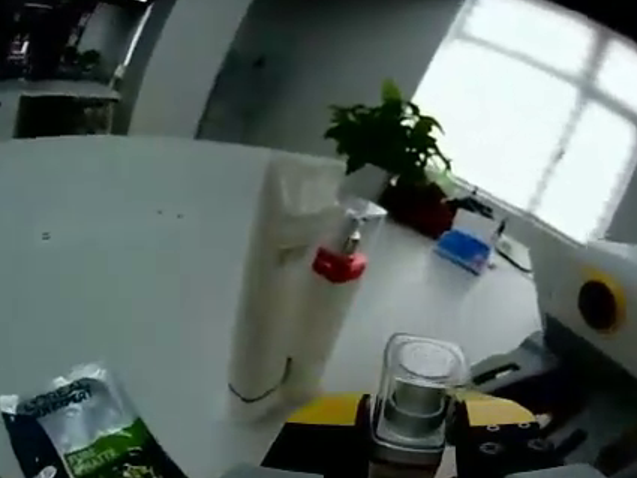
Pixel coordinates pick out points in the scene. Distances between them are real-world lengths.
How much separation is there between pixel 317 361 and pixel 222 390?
0.082 m

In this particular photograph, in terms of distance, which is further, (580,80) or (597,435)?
(580,80)

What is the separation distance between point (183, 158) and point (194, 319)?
62.4cm

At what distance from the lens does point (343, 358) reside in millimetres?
304

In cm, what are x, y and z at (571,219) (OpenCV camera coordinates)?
(167.8, -16.5, 163.7)

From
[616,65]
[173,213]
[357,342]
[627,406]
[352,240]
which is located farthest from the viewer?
[616,65]

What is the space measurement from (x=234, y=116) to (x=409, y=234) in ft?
9.184

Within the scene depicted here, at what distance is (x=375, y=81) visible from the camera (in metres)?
2.284

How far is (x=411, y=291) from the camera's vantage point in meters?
0.503

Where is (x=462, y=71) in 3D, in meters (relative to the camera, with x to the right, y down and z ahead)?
(0.970, -1.271, 1.931)

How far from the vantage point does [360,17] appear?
2.278 m

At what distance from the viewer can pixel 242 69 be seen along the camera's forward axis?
9.630 ft

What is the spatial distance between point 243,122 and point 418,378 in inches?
128.53

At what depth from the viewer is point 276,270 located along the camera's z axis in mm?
154

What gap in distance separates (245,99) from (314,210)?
322.1cm

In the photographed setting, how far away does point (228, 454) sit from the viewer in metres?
0.174

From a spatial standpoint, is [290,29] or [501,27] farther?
[290,29]

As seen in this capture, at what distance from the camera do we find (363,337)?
1.142ft

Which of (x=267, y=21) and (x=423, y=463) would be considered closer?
(x=423, y=463)

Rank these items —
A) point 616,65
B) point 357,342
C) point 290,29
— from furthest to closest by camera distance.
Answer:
1. point 290,29
2. point 616,65
3. point 357,342

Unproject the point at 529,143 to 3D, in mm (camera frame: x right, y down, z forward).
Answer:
(1392, -697, 1745)

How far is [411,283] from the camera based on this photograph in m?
0.529

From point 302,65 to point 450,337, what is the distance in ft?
9.254
